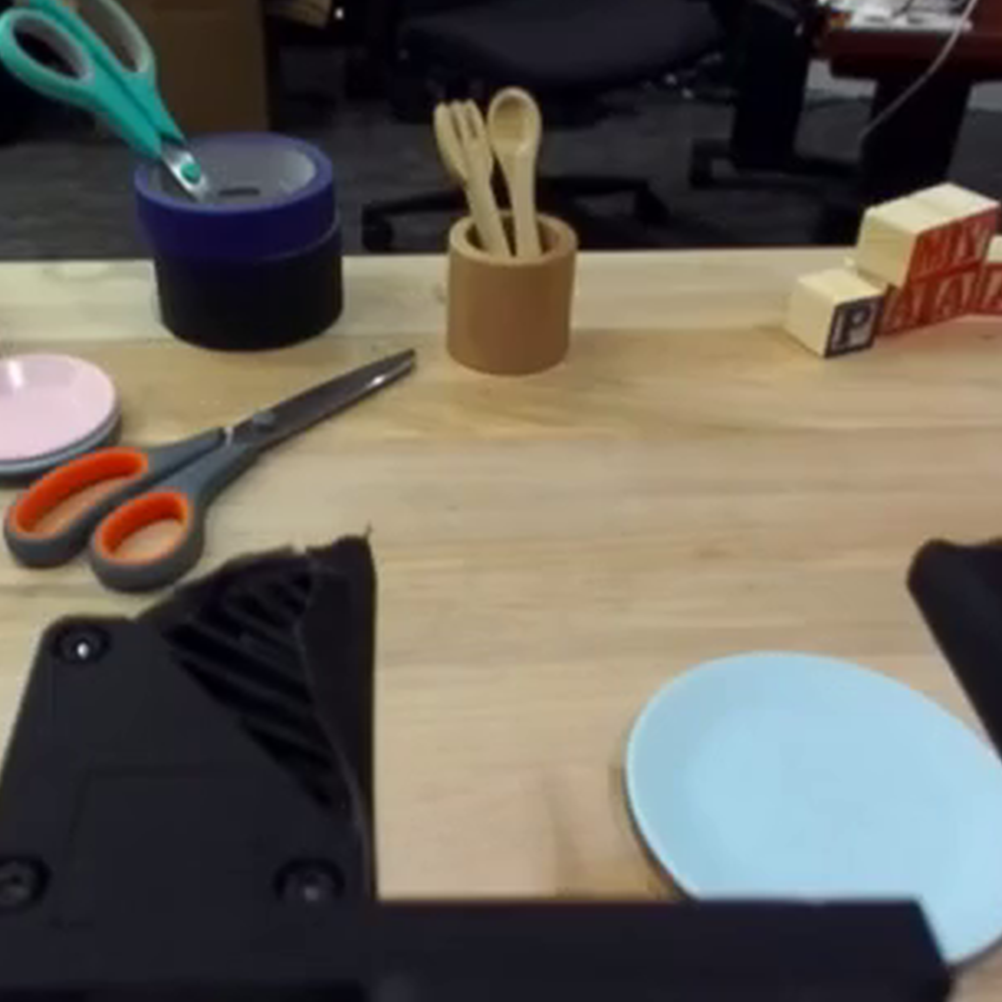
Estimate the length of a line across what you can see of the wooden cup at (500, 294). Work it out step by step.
Real span ≈ 5.5 cm
Opposite edges: (448, 294), (569, 294)
Span in the image = 569 - 448 = 121 px
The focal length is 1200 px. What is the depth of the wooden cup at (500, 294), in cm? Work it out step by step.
Depth = focal length * real span / span in the image = 1200 * 5.5 / 121 = 54.5 cm
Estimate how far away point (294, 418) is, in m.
0.52
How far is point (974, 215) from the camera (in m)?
0.56
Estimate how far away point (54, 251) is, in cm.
265.2
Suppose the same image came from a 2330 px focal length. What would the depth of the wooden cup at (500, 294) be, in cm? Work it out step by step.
Depth = focal length * real span / span in the image = 2330 * 5.5 / 121 = 105.9 cm
